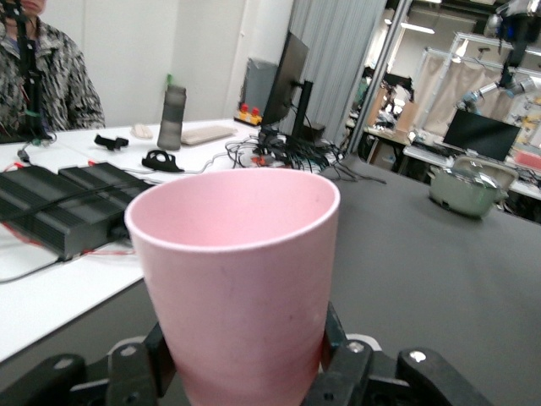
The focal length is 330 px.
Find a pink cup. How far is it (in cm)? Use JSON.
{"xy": [271, 262], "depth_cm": 9.1}
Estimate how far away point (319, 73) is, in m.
2.728
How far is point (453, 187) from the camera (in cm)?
128.8
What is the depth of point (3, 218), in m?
0.508
